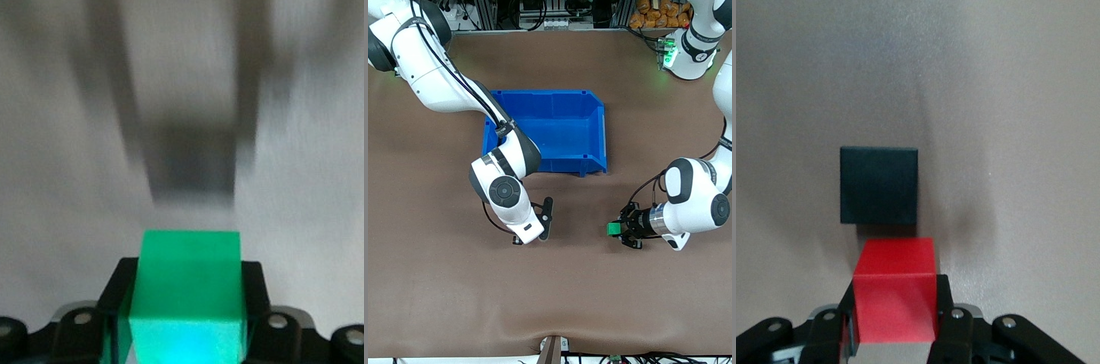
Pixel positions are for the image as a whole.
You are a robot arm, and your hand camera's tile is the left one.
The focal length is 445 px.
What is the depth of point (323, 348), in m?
0.113
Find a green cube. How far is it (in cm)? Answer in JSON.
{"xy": [187, 297], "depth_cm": 12.6}
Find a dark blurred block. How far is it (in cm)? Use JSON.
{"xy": [191, 160], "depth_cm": 17.7}
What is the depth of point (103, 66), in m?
0.151
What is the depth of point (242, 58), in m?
0.145
